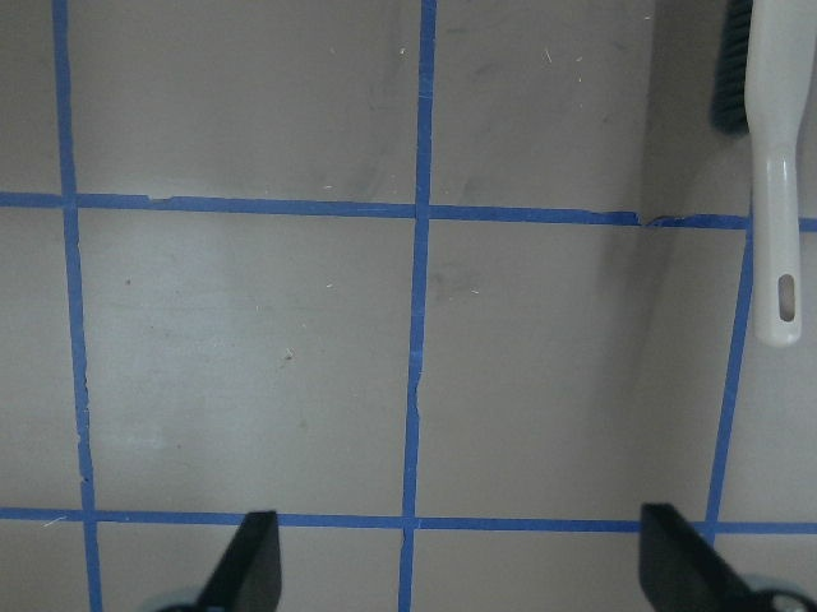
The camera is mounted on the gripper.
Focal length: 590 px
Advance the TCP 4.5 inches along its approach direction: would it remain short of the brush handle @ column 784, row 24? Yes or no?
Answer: Yes.
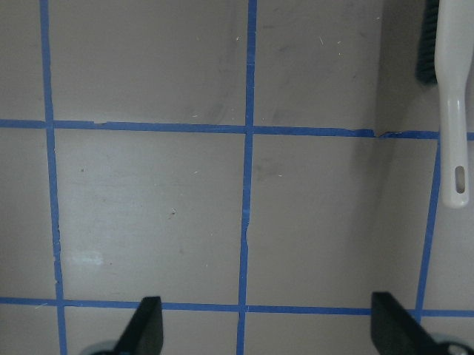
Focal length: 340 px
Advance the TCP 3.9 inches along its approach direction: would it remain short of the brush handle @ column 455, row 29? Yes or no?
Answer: Yes.
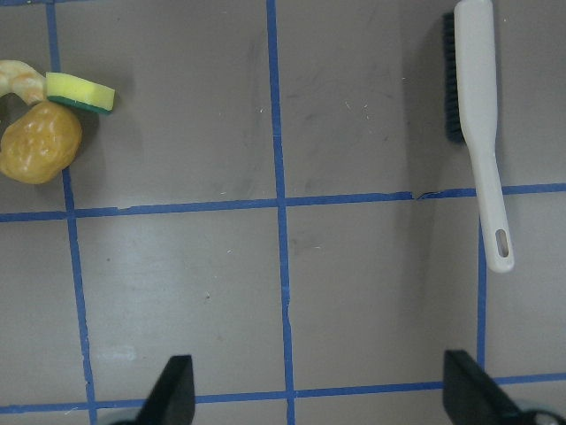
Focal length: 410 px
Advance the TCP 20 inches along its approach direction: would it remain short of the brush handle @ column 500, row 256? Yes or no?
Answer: No.
